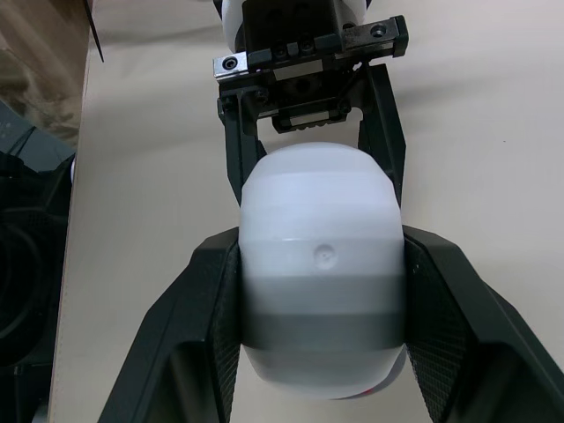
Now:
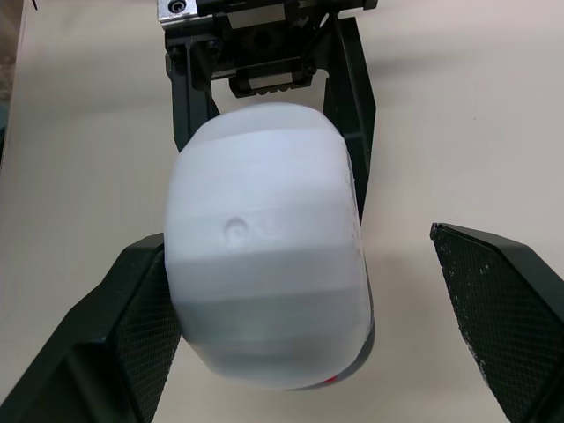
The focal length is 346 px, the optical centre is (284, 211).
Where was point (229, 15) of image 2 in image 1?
[274, 71]
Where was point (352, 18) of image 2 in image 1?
[383, 65]
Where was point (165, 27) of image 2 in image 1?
[219, 81]
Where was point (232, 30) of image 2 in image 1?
[276, 81]
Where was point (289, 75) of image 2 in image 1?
[326, 113]
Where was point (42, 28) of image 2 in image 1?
[104, 77]
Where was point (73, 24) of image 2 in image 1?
[130, 71]
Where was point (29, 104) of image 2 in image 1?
[95, 143]
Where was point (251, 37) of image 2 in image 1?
[294, 83]
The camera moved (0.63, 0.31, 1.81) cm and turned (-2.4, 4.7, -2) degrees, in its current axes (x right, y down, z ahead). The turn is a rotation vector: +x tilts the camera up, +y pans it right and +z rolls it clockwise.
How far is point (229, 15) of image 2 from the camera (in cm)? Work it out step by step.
Same point in image 1: (274, 71)
Lens distortion: small
Without the rotation = (274, 71) rotated by (2.4, -4.7, 2) degrees = (250, 52)
Shift in y = 52 - 15 = 37 px
Pixels from centre = 52 - 211 = -159 px
Depth = (focal length × move down - pixels from centre × move ahead) / shift = (346 × 0.31 - (-159) × 1.81) / 37 = (107.26 - (-287.79)) / 37 = 395.05 / 37 = 10.7 cm
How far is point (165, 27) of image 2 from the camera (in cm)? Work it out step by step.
Same point in image 1: (219, 81)
Lens distortion: small
Without the rotation = (219, 81) rotated by (2.4, -4.7, 2) degrees = (193, 59)
Shift in y = 59 - 27 = 32 px
Pixels from centre = 59 - 211 = -152 px
Depth = (focal length × move down - pixels from centre × move ahead) / shift = (346 × 0.31 - (-152) × 1.81) / 32 = (107.26 - (-275.12)) / 32 = 382.38 / 32 = 11.9 cm
